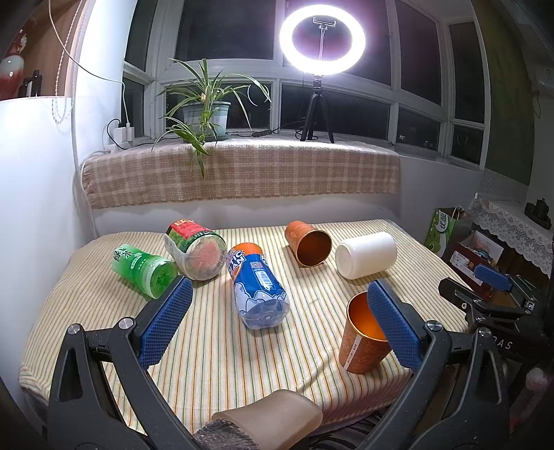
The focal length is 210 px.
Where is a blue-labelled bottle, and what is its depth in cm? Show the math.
Location: (258, 283)
Edges: (234, 298), (274, 275)
Span in the image = √((274 − 234)² + (298 − 275)²) = 46 px
Physical span ≈ 5.7 cm
Distance from the camera = focal length × physical span / span in the image = 210 × 5.7 / 46 = 26.0 cm
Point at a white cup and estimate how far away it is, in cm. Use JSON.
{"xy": [365, 254], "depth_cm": 31.3}
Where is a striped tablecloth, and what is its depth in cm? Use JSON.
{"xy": [215, 350], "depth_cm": 21.1}
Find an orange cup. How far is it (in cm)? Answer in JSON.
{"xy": [362, 338], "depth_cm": 15.5}
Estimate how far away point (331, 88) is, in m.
1.120
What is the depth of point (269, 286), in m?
0.238
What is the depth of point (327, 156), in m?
0.512
